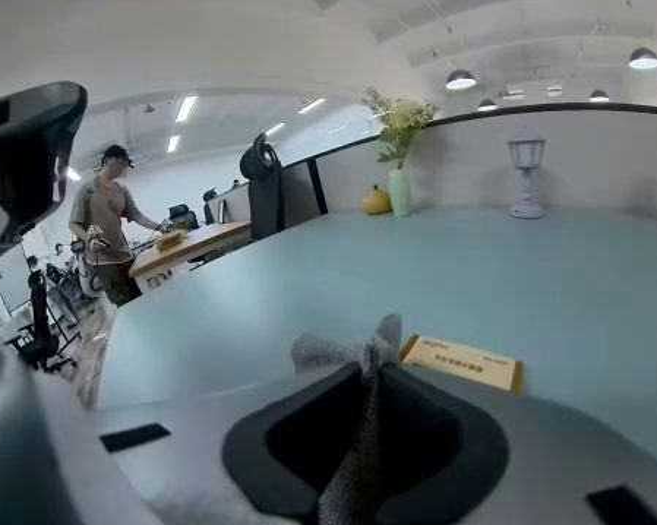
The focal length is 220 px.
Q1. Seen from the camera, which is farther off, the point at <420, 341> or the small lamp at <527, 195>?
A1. The small lamp at <527, 195>

